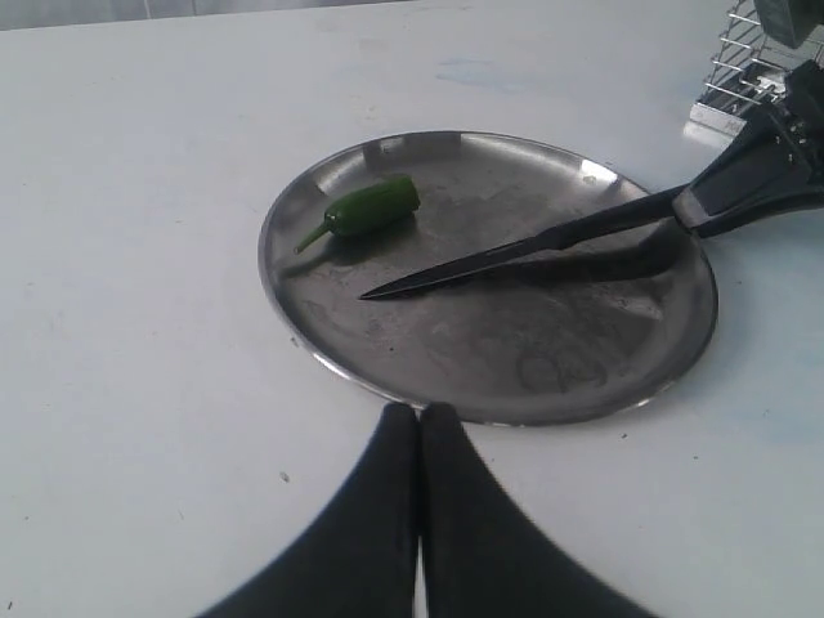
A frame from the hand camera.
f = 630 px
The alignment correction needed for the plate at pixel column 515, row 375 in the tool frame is 4.9 cm to the right and 7.7 cm down.
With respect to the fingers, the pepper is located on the left.
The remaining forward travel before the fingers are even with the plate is 16.7 cm.
